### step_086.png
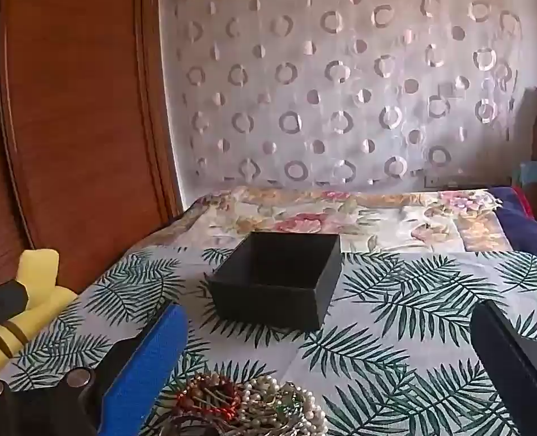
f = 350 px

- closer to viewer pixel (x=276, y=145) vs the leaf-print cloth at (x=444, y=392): The leaf-print cloth at (x=444, y=392)
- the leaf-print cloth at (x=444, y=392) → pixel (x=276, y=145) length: 211 centimeters
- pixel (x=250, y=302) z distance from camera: 38 centimeters
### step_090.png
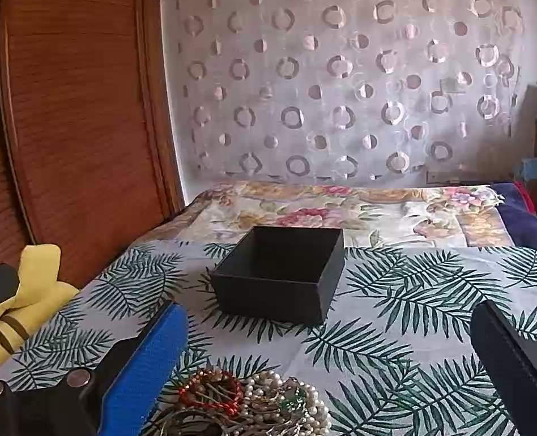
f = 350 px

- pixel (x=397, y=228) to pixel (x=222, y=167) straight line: 157 centimeters
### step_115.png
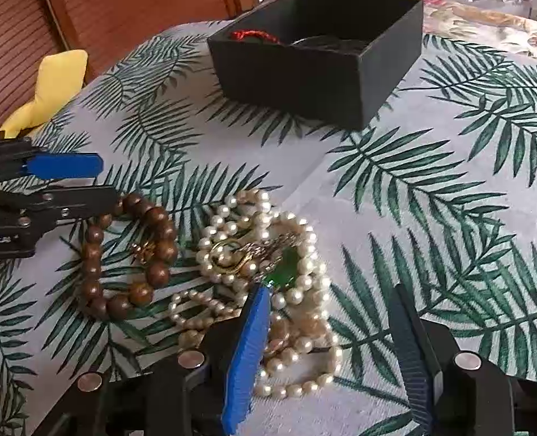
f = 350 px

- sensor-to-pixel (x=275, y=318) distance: 15 centimeters
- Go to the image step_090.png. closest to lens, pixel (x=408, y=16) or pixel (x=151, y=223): Pixel (x=151, y=223)
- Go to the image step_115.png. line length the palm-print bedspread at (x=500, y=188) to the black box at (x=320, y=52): 13 centimeters
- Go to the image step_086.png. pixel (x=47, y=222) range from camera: 93 centimeters
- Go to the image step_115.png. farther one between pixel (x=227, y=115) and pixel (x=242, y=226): Pixel (x=227, y=115)
